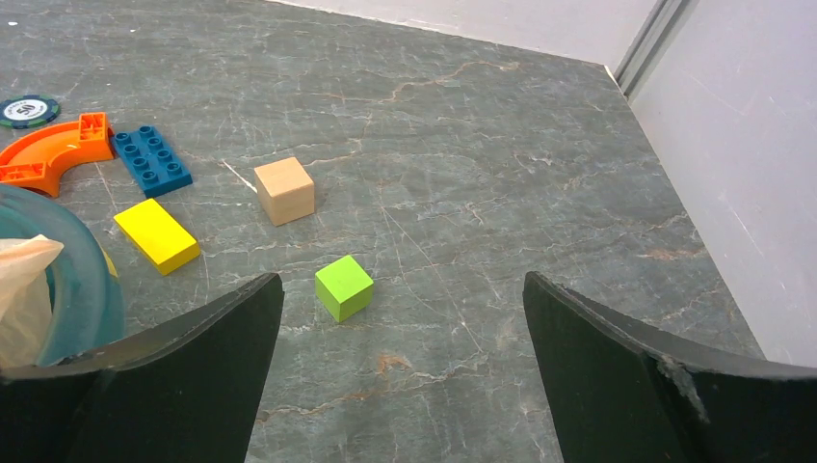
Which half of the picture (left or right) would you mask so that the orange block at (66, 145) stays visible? right
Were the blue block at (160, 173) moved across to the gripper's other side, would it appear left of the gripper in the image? no
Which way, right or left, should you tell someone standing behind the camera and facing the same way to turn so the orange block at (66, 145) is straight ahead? left
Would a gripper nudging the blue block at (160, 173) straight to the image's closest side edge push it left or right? left
